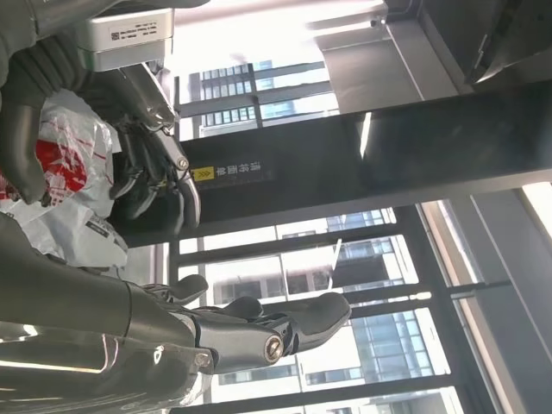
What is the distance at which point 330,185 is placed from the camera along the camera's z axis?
48.4 cm

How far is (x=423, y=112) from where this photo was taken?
527 mm

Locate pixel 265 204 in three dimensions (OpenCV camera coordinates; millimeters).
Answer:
(-15, -3, 476)

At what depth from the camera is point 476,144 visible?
499mm

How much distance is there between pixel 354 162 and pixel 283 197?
0.11 meters

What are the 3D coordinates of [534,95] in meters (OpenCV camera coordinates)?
(0.348, -0.151, 0.527)

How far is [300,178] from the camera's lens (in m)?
0.49

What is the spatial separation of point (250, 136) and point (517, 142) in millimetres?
346

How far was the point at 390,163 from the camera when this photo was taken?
49.4 centimetres

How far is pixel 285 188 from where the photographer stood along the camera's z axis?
1.590 feet

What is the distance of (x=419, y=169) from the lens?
488mm

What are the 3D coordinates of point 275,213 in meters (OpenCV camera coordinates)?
(-0.001, 0.008, 0.472)

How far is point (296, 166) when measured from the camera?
1.637 ft

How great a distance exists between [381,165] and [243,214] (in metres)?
0.19

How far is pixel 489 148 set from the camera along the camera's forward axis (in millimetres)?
496

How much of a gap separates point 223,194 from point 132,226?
4.99 inches
